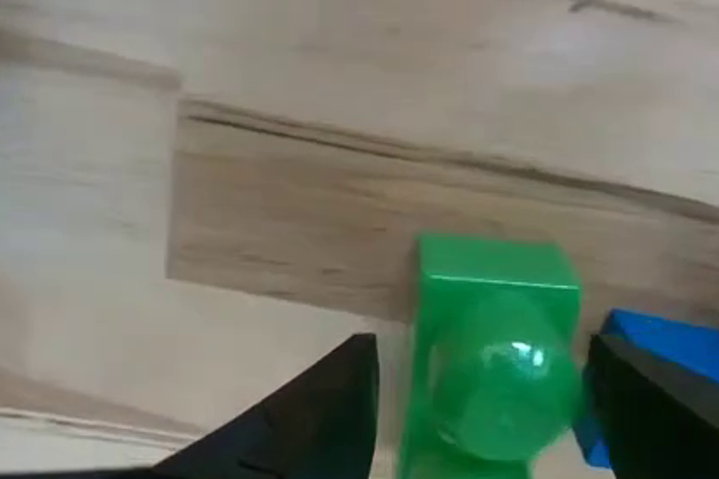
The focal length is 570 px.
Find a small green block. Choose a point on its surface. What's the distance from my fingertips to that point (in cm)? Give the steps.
Where the fingertips would meet: pixel (493, 356), depth ≈ 10.9 cm
Small green block: pixel (490, 387), depth ≈ 9.5 cm
Forward = object depth − fingertip depth = 9.5 − 10.9 = -1.4 cm
Right of the fingertips ≈ -0.2 cm
Down from the fingertips ≈ 0.3 cm
Distance = √(forward² + right² + down²) = √((-1.4)² + (-0.2)² + 0.3²) = 1.4 cm
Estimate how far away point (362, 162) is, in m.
0.116
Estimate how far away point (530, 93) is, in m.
0.112
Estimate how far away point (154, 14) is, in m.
0.100
